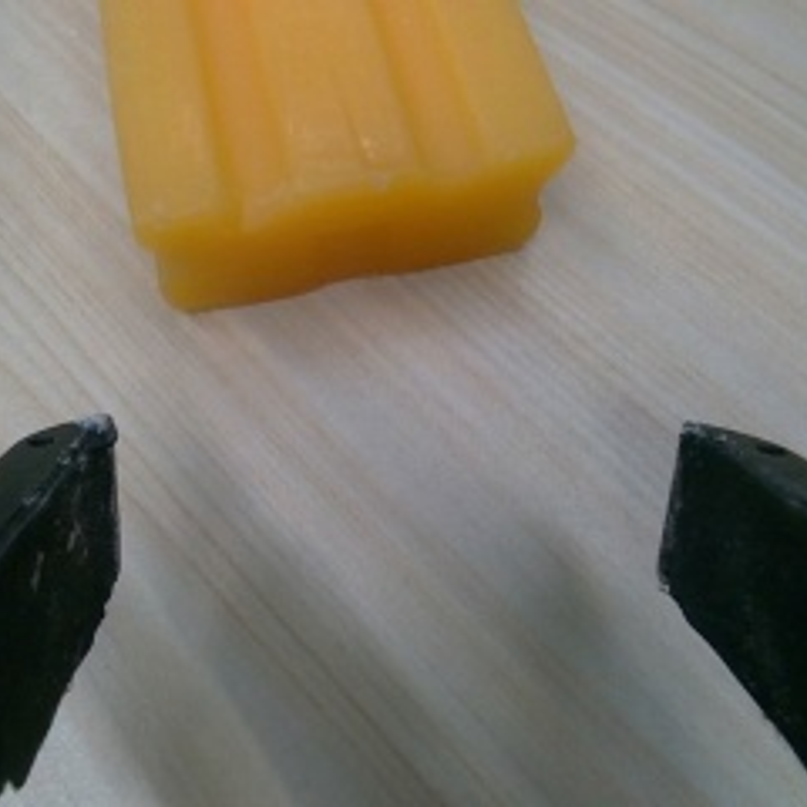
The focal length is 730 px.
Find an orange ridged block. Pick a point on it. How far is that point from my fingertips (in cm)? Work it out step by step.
Where the fingertips would meet: pixel (376, 445), depth ≈ 11.2 cm
Orange ridged block: pixel (348, 132), depth ≈ 11.5 cm
Forward = object depth − fingertip depth = 11.5 − 11.2 = 0.3 cm
Right of the fingertips ≈ -0.4 cm
Down from the fingertips ≈ -4.9 cm
Total distance = √(forward² + right² + down²) = √(0.3² + (-0.4)² + (-4.9)²) = 4.9 cm
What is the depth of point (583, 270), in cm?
14.1
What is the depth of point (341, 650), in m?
0.118
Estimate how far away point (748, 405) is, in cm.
13.1
